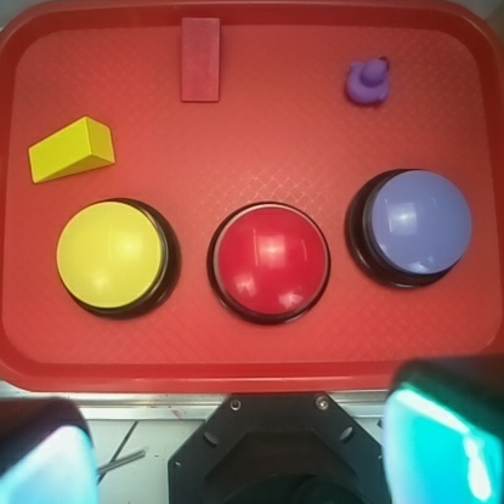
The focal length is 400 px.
> If you scatter-plot the objects' pixel coordinates on matplotlib's default y-up axes without inverting them, which of the red wedge or the red button seen at (x=269, y=260) is plotted lower? Return JSON.
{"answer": "the red wedge"}
> Where should a robot be, left or right of the lavender button seen at (x=413, y=222), to pull it away from the side edge of the picture it's nearest? Return JSON.
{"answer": "left"}
> The arm nudges the purple duck directly toward the yellow button seen at (x=111, y=255). In which image direction does the purple duck move, left or right? Return JSON.
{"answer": "left"}
> Is the purple duck neither right of the centre nor in the exact middle of the photo? Return JSON.
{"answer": "no"}
> If the lavender button seen at (x=413, y=222) rolls and bumps the red wedge, does the red wedge get pushed left or right as the camera sees it? Return JSON.
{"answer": "left"}
> To guard the yellow button seen at (x=111, y=255) against a sideways collision with the red wedge, on which side of the yellow button seen at (x=111, y=255) should a bumper go, right or left? Return JSON.
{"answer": "right"}
